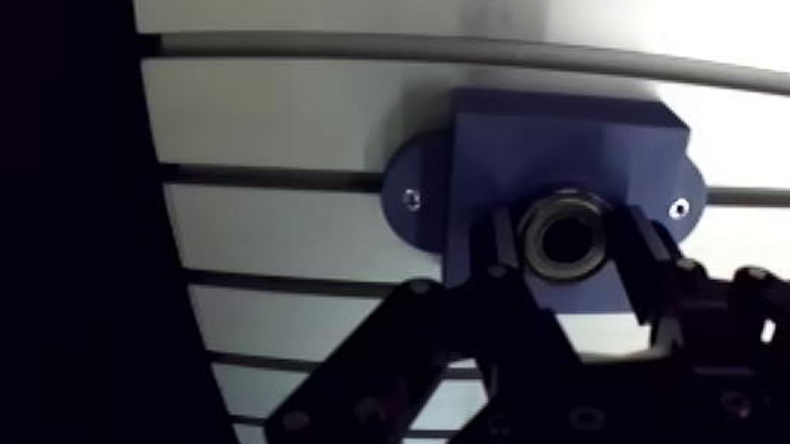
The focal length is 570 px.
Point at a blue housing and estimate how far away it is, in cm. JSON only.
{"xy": [571, 138], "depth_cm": 17.1}
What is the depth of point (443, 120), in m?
0.193
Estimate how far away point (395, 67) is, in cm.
18.3
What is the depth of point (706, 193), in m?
0.201
